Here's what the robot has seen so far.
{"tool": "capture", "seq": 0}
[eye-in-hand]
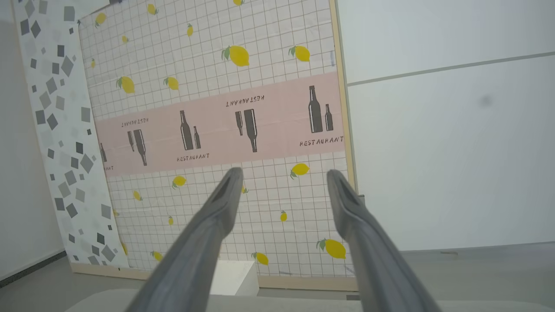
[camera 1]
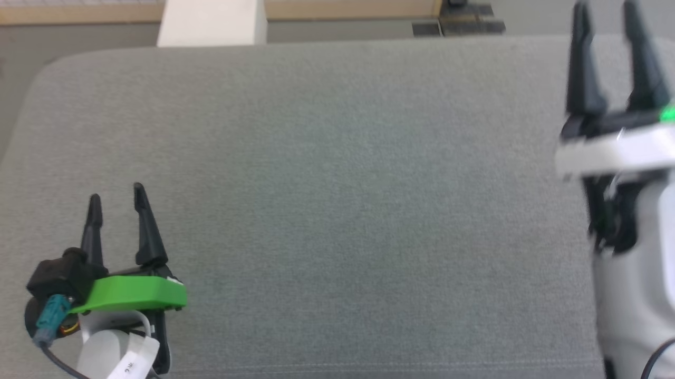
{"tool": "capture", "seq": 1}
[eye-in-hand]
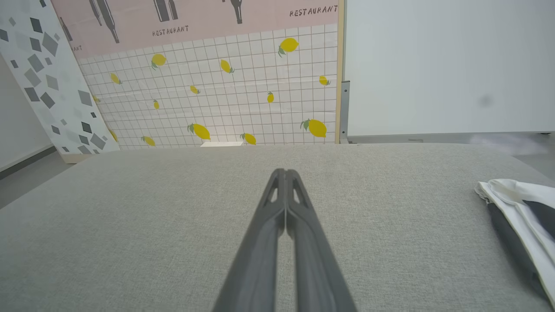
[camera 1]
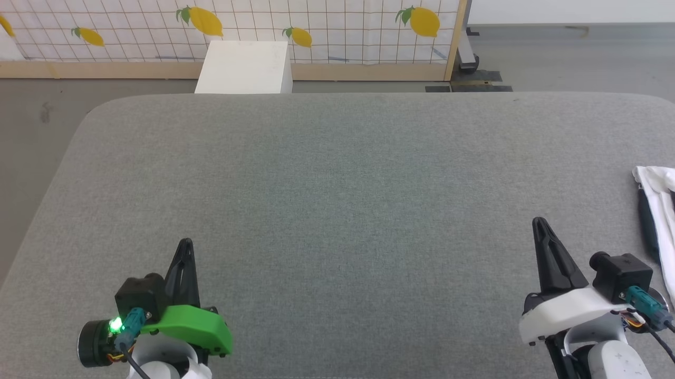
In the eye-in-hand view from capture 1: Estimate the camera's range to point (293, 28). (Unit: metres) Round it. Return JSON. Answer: {"result_m": 0.81}
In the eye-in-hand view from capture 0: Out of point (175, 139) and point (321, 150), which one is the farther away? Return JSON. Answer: {"result": "point (175, 139)"}
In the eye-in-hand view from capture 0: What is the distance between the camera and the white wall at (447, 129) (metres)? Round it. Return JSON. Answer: {"result_m": 0.90}
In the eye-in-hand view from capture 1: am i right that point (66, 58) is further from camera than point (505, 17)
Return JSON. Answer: {"result": true}
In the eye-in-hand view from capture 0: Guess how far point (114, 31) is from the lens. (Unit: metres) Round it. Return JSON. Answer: {"result_m": 1.01}
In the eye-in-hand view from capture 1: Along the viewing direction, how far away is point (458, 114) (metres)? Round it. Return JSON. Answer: {"result_m": 1.02}
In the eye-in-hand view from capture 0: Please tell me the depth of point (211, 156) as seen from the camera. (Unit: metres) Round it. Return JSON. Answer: {"result_m": 0.98}
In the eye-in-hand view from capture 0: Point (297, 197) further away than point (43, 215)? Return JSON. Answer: {"result": false}
